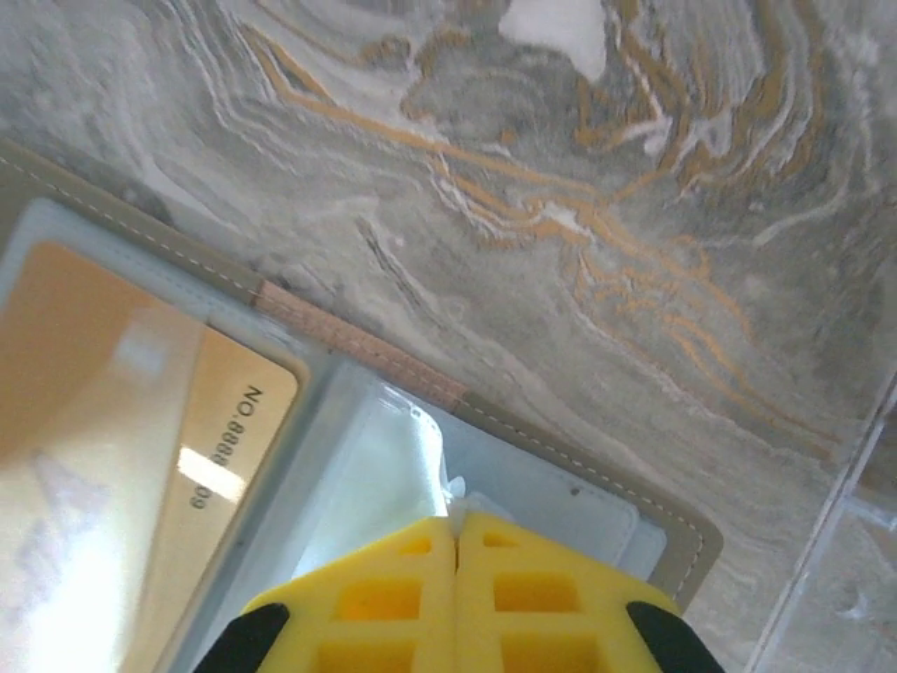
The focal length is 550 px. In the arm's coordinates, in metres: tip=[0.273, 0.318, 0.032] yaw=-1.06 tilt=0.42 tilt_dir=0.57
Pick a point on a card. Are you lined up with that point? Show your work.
Card: pixel (114, 407)
Going straight down, the gripper lands at: (457, 516)
Gap right in the image ≈ -0.061 m
Gap up in the image ≈ 0.024 m
Image right, in the arm's axes = (cos(yaw), sin(yaw)) = (cos(-1.06), sin(-1.06)) = (0.489, -0.872)
Image up, in the arm's axes = (-sin(yaw), cos(yaw)) = (0.872, 0.489)
Move = gap right × image right + gap up × image up = -0.061 × (0.489, -0.872) + 0.024 × (0.872, 0.489) = (-0.009, 0.065) m
New position = tip + move = (0.273, 0.318) + (-0.009, 0.065) = (0.264, 0.383) m
Length of the move = √((-0.009)² + 0.065²) = 0.066 m
Lined up (within 0.02 m)? 0.066 ≥ 0.02, so no
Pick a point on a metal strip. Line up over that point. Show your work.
Metal strip: pixel (812, 548)
Going straight down, the gripper lands at: (457, 516)
Gap right in the image ≈ 0.072 m
Gap up in the image ≈ -0.009 m
Image right, in the arm's axes = (cos(yaw), sin(yaw)) = (cos(-1.06), sin(-1.06)) = (0.489, -0.872)
Image up, in the arm's axes = (-sin(yaw), cos(yaw)) = (0.872, 0.489)
Move = gap right × image right + gap up × image up = 0.072 × (0.489, -0.872) + (-0.009) × (0.872, 0.489) = (0.027, -0.067) m
New position = tip + move = (0.273, 0.318) + (0.027, -0.067) = (0.300, 0.251) m
Length of the move = √(0.027² + (-0.067)²) = 0.072 m
Lined up to begin with (within 0.02 m)? 0.072 ≥ 0.02, so no
